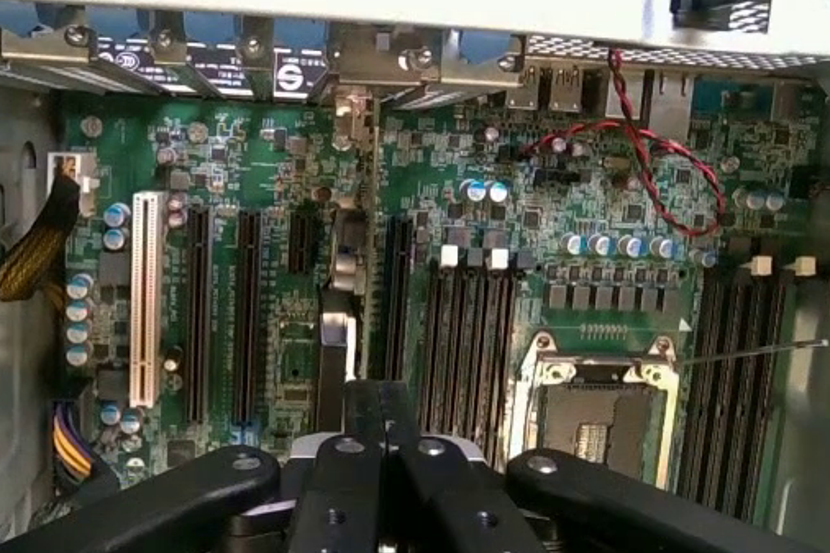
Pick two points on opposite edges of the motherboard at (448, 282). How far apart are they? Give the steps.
Physical size ≈ 31.4 cm
Endpoints: (65, 261), (789, 301)
Size in pixels = √((789 - 65)² + (301 - 261)²) = 725 px
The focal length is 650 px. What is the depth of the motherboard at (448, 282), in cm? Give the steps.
Depth = focal length · physical size / size in pixels = 650 · 31.4 / 725 = 28.2 cm
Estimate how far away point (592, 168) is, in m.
0.274
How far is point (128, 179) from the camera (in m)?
0.260
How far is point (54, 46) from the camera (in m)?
0.147
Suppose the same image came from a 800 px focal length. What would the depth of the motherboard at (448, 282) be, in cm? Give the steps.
Depth = focal length · physical size / size in pixels = 800 · 31.4 / 725 = 34.6 cm
